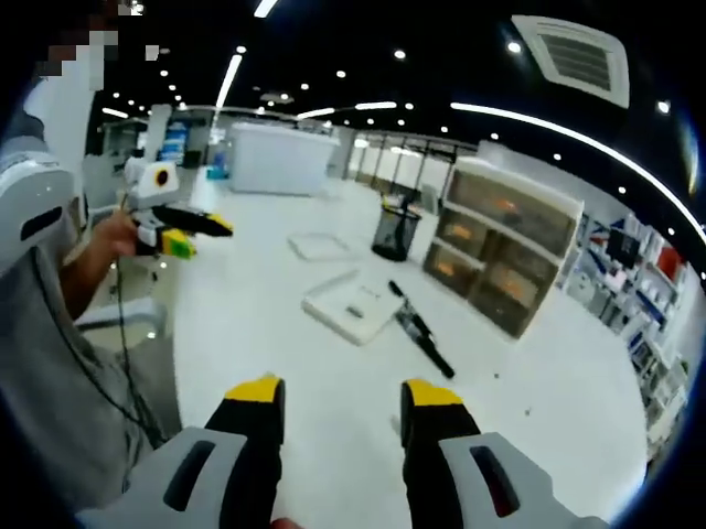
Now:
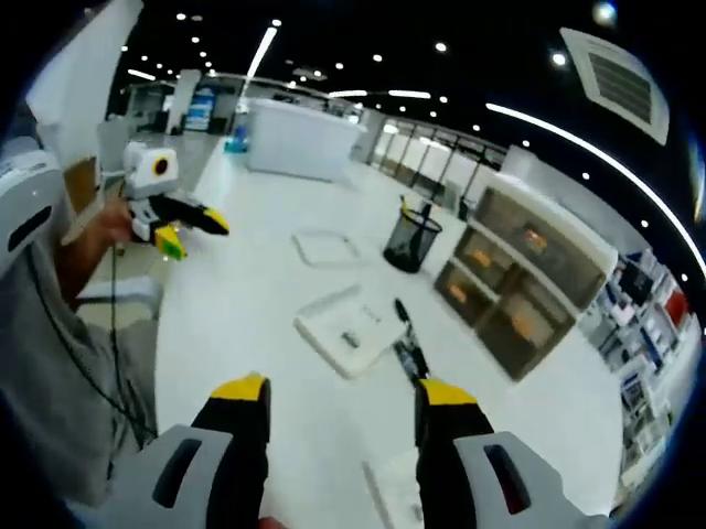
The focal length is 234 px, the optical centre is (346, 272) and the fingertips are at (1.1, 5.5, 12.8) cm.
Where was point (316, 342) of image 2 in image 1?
[323, 316]
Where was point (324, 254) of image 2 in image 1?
[319, 249]
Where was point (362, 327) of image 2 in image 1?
[363, 302]
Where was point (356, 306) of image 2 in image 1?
[355, 287]
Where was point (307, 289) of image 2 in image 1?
[307, 279]
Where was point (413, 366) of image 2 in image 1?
[416, 330]
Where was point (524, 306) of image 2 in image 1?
[509, 274]
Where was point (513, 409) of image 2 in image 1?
[517, 365]
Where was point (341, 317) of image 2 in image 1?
[343, 295]
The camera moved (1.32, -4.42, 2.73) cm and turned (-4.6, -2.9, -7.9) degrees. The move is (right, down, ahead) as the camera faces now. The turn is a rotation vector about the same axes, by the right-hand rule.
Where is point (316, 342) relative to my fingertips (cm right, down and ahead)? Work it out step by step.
Match in image 1: (323, 316)
Lens distortion: small
Without the rotation = (323, 316) rotated by (4.6, 2.9, 7.9) degrees = (331, 294)
Shift in y = 294 − 342 = -48 px
Pixels from centre = 294 − 272 = 22 px
Depth = (focal length × move down − pixels from centre × move ahead) ÷ shift = (234 × (-4.42) − 22 × 2.73) ÷ (-48) = (-1034.28 − 60.06) ÷ (-48) = -1094.34 ÷ (-48) = 22.8 cm
Right of the camera ≈ -3.1 cm
Down from the camera ≈ 7.0 cm
Offset = (right, down, depth) − fingertips = (-3.1, 7.0, 22.8) − (1.1, 5.5, 12.8) = (-4.2, 1.5, 10.0) cm
If I closed now, would that point be between the fingertips? no
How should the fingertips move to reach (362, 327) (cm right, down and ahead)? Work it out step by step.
Match in image 1: (363, 302)
Lens distortion: small
Without the rotation = (363, 302) rotated by (4.6, 2.9, 7.9) degrees = (372, 286)
Shift in y = 286 − 327 = -41 px
Pixels from centre = 286 − 272 = 14 px
Depth = (focal length × move down − pixels from centre × move ahead) ÷ shift = (234 × (-4.42) − 14 × 2.73) ÷ (-41) = (-1034.28 − 38.22) ÷ (-41) = -1072.5 ÷ (-41) = 26.2 cm
Right of the camera ≈ 1.8 cm
Down from the camera ≈ 6.3 cm
Offset = (right, down, depth) − fingertips = (1.8, 6.3, 26.2) − (1.1, 5.5, 12.8) = (0.7, 0.8, 13.4) cm
If I closed now, would that point be between the fingertips? no
